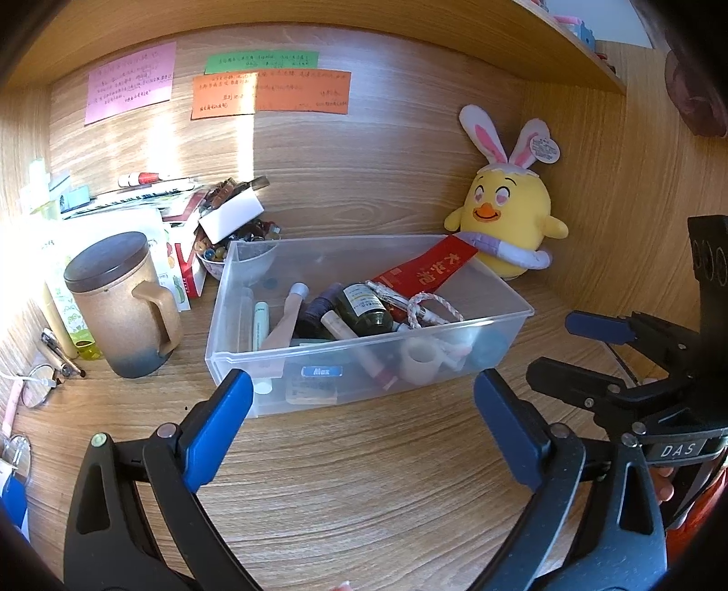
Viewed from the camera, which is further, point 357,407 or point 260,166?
point 260,166

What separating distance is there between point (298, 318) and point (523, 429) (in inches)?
8.40

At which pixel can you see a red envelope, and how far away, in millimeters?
(426,268), 310 millimeters

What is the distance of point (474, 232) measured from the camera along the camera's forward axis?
36.0cm

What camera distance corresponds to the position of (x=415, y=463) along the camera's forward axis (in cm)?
17.2

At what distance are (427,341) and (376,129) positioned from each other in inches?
12.20

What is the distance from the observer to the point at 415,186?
416 mm

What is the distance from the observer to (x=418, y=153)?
1.262 ft

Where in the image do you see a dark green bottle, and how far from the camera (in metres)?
(366, 307), 0.247 metres

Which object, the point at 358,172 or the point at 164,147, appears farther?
the point at 358,172

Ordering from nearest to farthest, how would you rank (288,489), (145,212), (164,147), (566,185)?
(288,489), (145,212), (164,147), (566,185)

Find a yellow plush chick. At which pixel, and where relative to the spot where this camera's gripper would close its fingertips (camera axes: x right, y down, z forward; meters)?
[505,214], offset (0.195, -0.144, 0.208)

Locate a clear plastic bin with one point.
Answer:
(455,371)

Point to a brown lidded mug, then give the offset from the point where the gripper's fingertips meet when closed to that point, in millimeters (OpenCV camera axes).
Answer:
(125, 305), offset (-183, -26, 26)

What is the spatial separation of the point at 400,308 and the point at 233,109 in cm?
31.7

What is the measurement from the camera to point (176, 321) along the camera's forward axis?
0.178 m

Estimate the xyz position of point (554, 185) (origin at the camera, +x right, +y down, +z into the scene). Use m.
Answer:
(0.308, -0.176, 0.351)

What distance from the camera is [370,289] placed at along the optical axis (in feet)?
0.890

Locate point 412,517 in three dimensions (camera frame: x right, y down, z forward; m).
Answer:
(0.032, 0.145, 0.137)

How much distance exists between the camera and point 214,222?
273mm

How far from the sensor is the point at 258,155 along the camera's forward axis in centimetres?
31.6

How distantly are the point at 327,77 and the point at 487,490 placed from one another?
464mm
